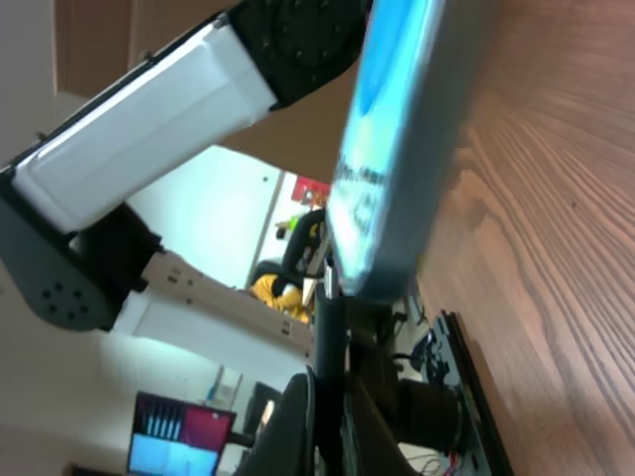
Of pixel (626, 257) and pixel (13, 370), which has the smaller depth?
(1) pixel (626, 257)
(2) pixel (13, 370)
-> (1) pixel (626, 257)
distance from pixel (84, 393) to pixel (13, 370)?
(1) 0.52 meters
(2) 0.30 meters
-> (1) 0.52 meters
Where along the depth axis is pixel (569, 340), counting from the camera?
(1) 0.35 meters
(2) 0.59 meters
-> (1) 0.35 meters
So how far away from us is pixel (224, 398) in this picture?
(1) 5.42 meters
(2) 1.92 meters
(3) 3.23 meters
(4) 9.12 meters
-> (3) 3.23 meters
